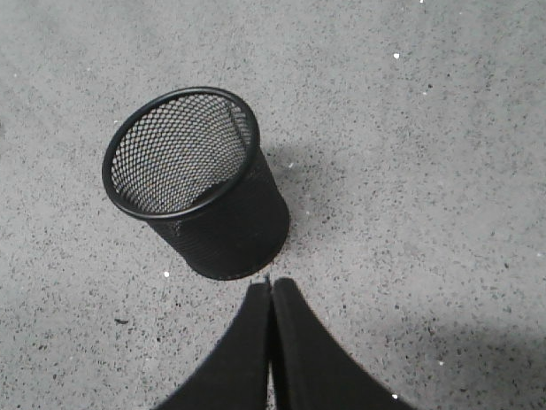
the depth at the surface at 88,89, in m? Around 0.428 m
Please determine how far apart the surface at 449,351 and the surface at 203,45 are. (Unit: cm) Around 33.9 cm
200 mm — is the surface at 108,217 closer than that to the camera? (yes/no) No
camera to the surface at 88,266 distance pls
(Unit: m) Around 0.321 m
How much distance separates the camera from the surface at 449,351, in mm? Around 236 mm
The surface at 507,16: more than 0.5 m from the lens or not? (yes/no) No
